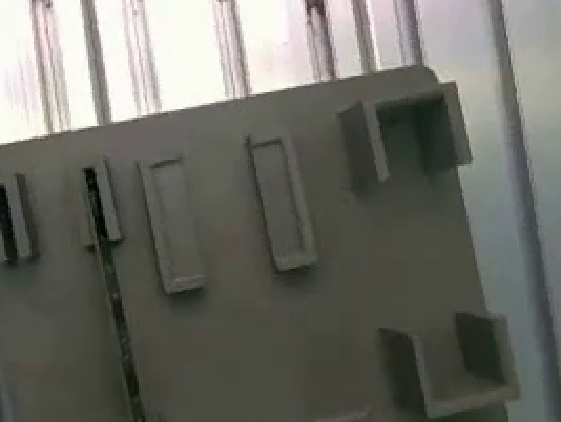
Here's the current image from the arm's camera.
Verify: point (17, 236) has smaller depth from the camera than point (488, 414). Yes
Report the depth value at point (351, 64). (Unit: m) 0.374
Taking depth into account, what's the distance between point (351, 64) and point (104, 80), in m? 0.109
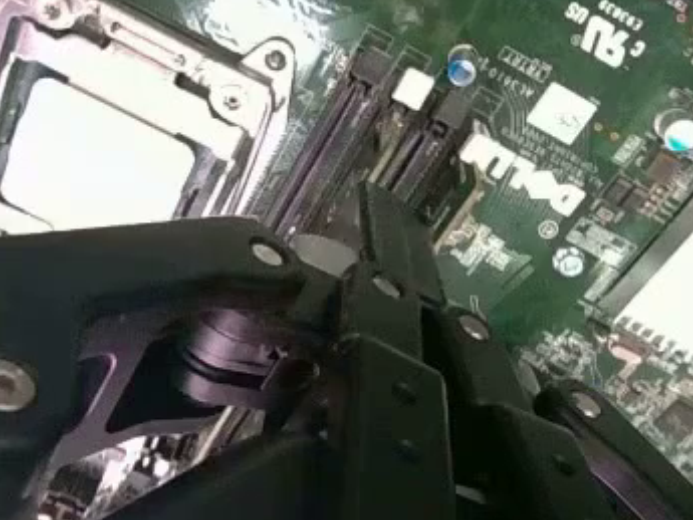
Verify: point (398, 504) has smaller depth from the camera than point (609, 177). Yes
Report the depth value at point (193, 151). (Unit: m) 0.200
Taking depth into account, what's the distance between point (193, 151) and point (659, 374), in m? 0.147
